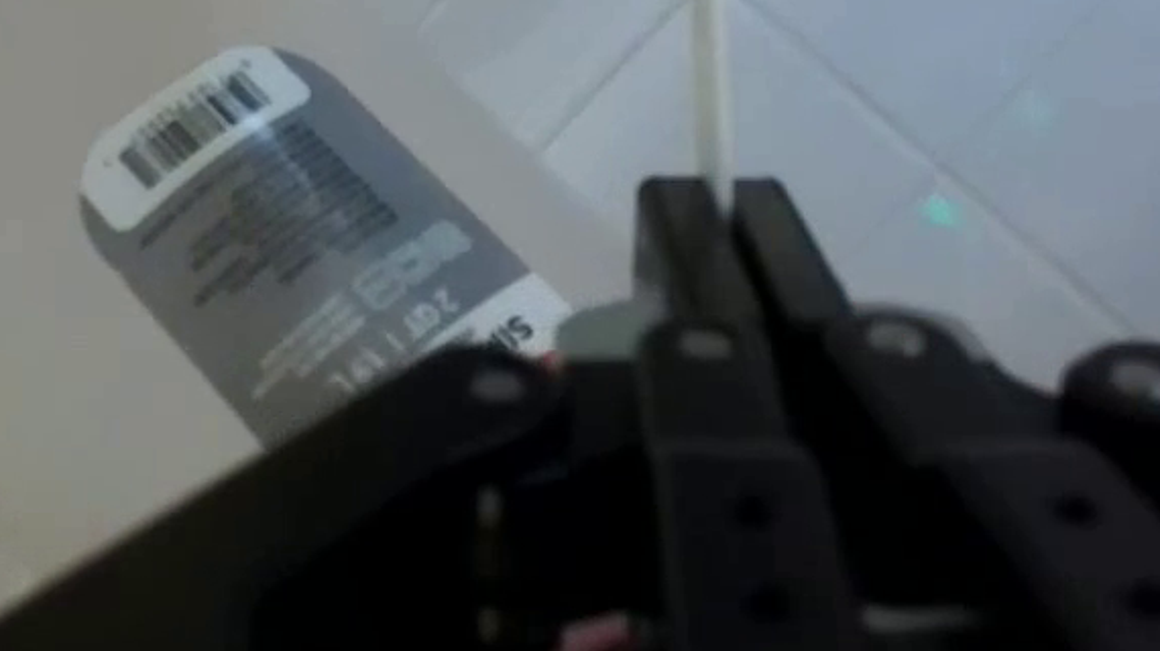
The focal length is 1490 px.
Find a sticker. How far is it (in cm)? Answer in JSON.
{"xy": [287, 241], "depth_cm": 23.8}
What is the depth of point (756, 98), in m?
0.578
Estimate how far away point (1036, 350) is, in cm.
53.5
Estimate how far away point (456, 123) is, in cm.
26.9
